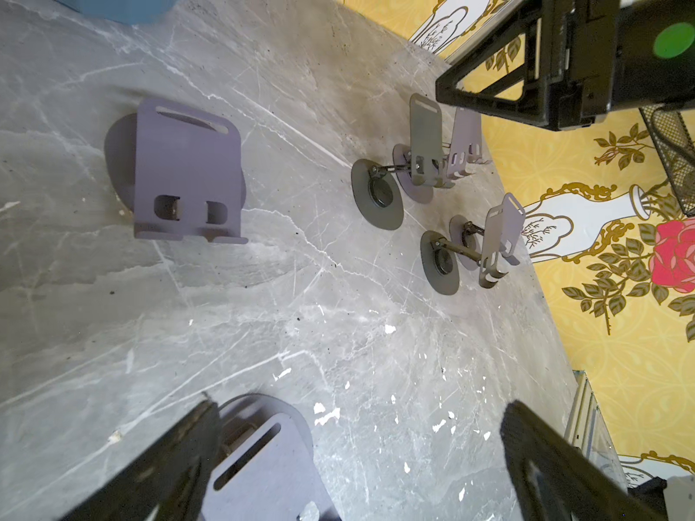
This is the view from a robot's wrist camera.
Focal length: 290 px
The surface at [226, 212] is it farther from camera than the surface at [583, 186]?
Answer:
Nope.
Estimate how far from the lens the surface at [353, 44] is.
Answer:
391 mm, roughly.
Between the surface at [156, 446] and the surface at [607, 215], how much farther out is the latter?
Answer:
Just about 491 mm.
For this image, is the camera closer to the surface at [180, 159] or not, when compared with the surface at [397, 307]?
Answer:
Yep.
